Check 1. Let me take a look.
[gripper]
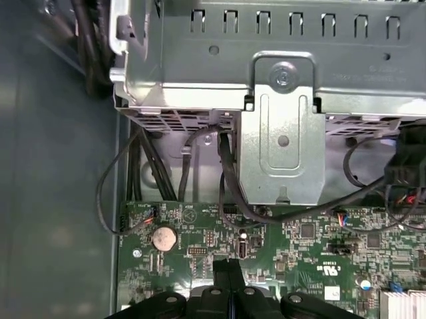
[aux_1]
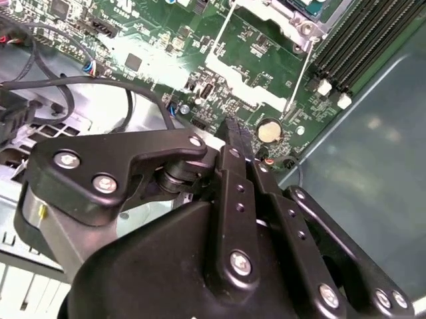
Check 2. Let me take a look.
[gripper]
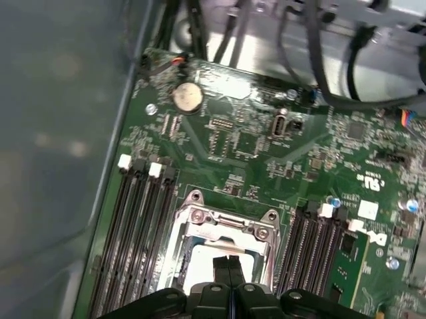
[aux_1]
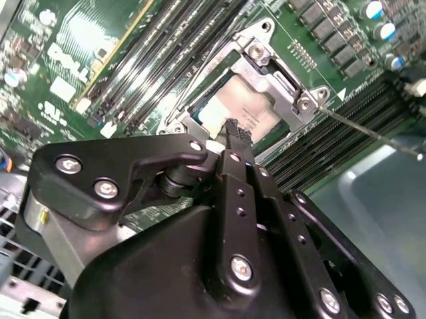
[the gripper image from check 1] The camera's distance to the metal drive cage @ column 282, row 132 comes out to 5.9 in.
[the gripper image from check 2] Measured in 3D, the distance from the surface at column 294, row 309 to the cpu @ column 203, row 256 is 3.3 in.
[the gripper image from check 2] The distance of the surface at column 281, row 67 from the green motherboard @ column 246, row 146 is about 2.8 in.
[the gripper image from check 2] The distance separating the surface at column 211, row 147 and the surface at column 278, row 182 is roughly 2.1 in.
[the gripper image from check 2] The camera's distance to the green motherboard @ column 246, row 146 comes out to 7.4 in.
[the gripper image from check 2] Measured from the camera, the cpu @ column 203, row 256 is 6.9 in away.
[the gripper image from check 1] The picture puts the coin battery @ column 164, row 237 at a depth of 8.7 in.
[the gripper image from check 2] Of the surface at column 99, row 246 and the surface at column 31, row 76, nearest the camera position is the surface at column 31, row 76.
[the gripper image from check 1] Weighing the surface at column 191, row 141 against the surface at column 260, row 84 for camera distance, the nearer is the surface at column 260, row 84.
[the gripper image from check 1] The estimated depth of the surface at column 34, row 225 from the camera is 4.7 in.
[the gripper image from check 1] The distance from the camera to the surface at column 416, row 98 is 5.9 in.
